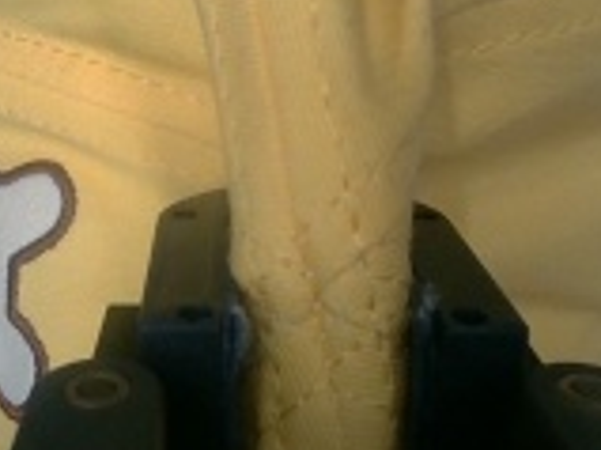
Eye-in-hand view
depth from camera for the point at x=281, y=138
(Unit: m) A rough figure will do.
Estimated at 0.08 m.

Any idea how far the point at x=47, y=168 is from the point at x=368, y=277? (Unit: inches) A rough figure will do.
Roughly 2 in.

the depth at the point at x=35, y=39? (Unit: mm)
122 mm.

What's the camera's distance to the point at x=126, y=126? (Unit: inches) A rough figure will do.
Looks like 5 in.

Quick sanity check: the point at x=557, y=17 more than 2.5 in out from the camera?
yep

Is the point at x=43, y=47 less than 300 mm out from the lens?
yep

